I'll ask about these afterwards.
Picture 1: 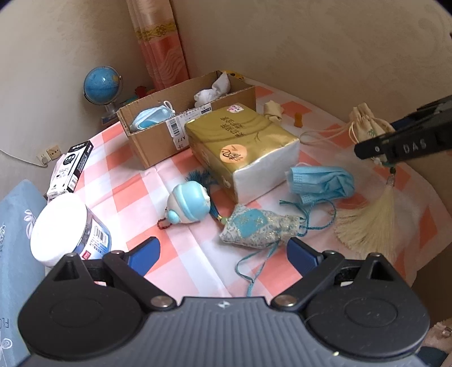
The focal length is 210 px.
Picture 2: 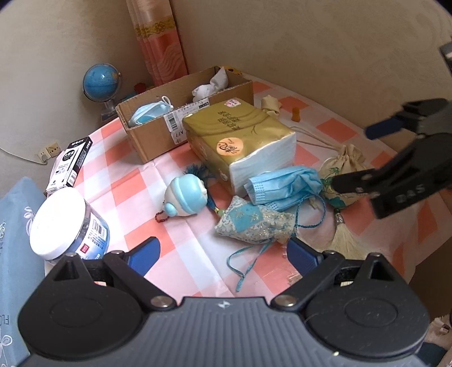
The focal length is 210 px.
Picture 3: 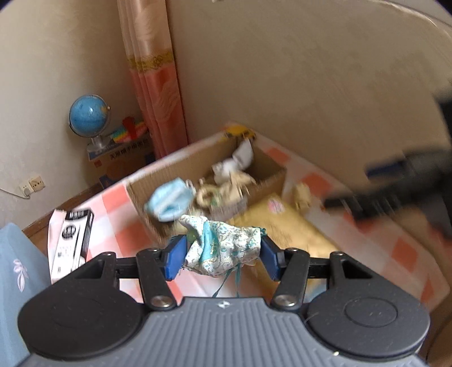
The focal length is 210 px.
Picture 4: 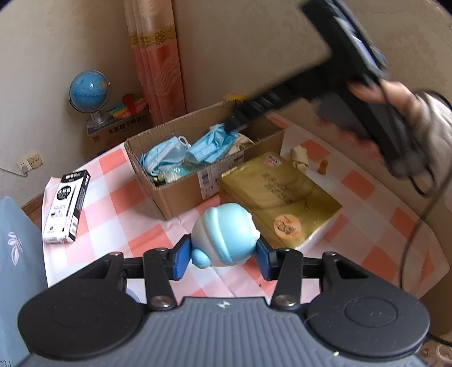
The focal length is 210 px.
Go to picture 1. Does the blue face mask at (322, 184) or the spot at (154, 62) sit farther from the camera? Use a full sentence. Checking the blue face mask at (322, 184) against the spot at (154, 62), the farther from the camera turns out to be the spot at (154, 62).
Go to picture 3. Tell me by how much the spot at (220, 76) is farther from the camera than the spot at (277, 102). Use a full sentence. Along the viewing axis, the spot at (220, 76) lies beyond the spot at (277, 102) by 4.6in.
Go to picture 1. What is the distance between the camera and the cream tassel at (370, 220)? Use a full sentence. The estimated depth of the cream tassel at (370, 220) from the camera is 7.9in.
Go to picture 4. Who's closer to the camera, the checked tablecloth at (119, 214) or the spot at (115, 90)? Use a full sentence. From the camera's viewpoint, the closer of the checked tablecloth at (119, 214) and the spot at (115, 90) is the checked tablecloth at (119, 214).
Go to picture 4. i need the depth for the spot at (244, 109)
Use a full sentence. The z-distance from the camera to the spot at (244, 109) is 7.1in.
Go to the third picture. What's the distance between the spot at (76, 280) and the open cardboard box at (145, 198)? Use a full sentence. The distance of the spot at (76, 280) from the open cardboard box at (145, 198) is about 11.7in.
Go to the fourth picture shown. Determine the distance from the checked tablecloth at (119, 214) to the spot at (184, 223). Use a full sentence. The direct distance between the checked tablecloth at (119, 214) and the spot at (184, 223) works out to 4.4in.
